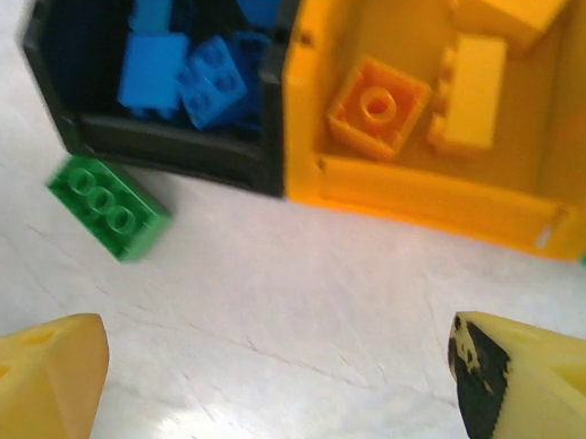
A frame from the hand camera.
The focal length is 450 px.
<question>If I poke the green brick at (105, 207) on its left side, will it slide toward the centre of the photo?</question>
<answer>yes</answer>
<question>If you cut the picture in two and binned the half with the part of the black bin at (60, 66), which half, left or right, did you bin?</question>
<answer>left</answer>
